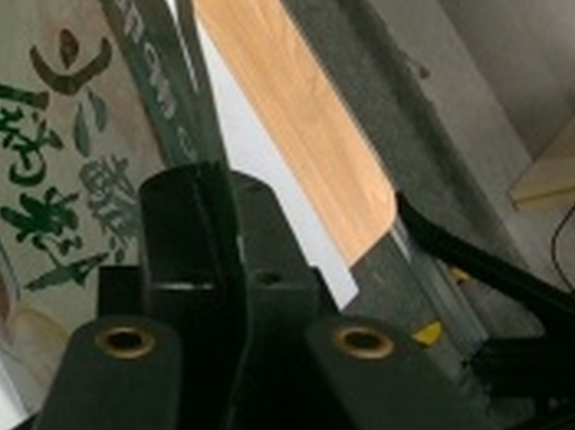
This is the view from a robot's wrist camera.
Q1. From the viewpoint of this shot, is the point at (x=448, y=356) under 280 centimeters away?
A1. Yes.

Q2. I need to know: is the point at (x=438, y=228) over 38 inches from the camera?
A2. Yes.

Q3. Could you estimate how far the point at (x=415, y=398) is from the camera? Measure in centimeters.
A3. 6.6

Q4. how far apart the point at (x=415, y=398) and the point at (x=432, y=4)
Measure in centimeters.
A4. 162.6

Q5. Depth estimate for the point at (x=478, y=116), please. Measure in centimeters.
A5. 161.5

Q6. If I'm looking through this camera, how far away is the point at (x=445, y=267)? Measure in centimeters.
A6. 144.2

